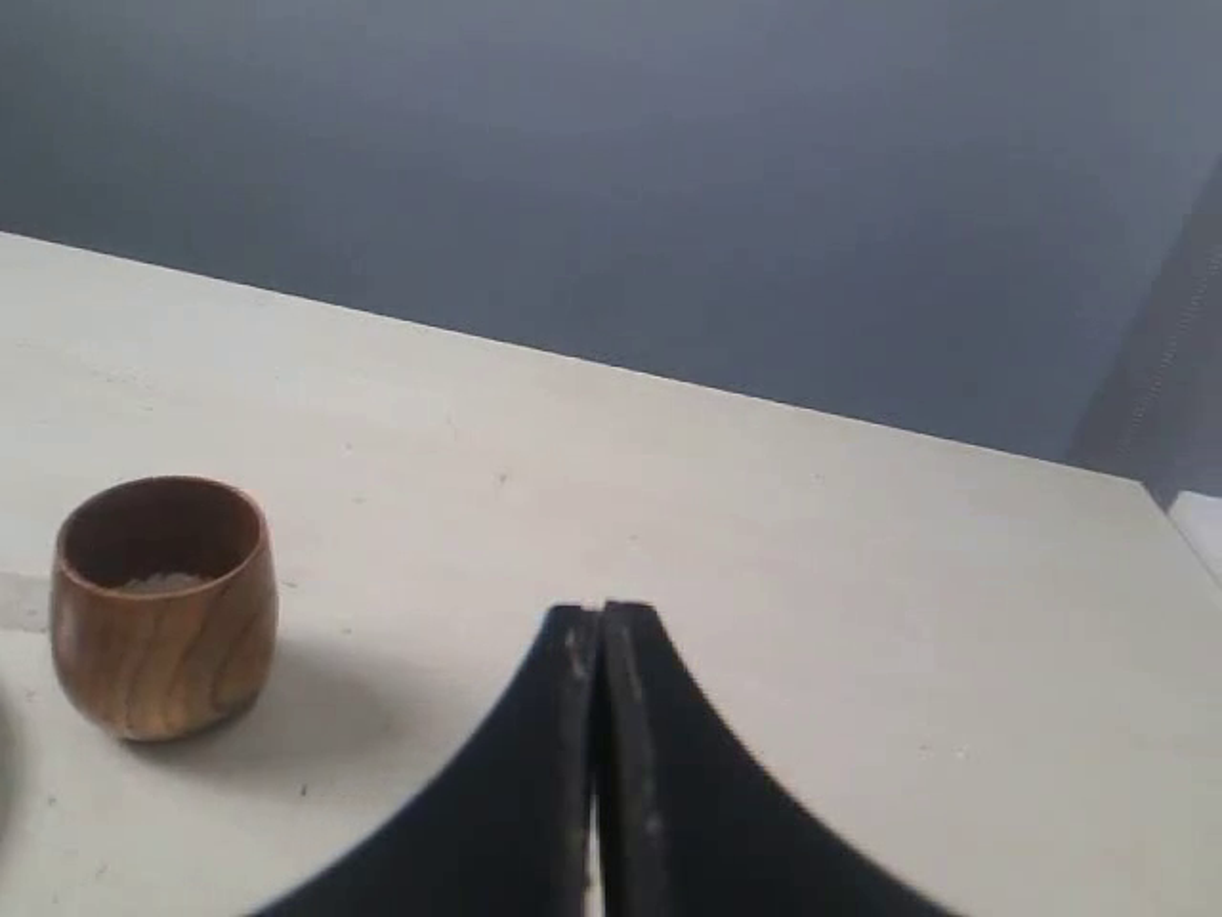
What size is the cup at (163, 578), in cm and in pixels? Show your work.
Physical size ≈ 9.2 cm
Edge pixels: (163, 478), (163, 738)
Apparent size = 738 − 478 = 260 px
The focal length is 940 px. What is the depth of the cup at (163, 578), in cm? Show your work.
Distance from the camera = focal length × physical size ÷ apparent size = 940 × 9.2 ÷ 260 = 33.3 cm
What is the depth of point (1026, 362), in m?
0.939
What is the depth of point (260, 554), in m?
0.331
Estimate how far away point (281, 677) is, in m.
0.383
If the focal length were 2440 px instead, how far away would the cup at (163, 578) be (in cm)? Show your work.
Distance from the camera = focal length × physical size ÷ apparent size = 2440 × 9.2 ÷ 260 = 86.3 cm
